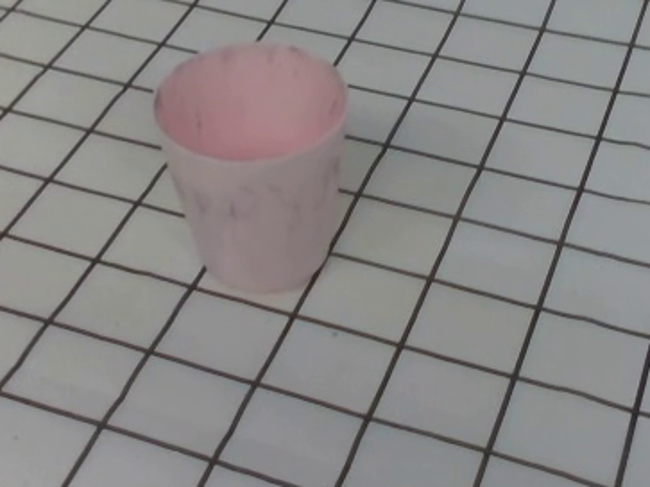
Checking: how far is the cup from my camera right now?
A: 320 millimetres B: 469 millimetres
B
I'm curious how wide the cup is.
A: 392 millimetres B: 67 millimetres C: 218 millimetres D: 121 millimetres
B
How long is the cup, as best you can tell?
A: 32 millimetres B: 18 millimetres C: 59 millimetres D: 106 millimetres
D
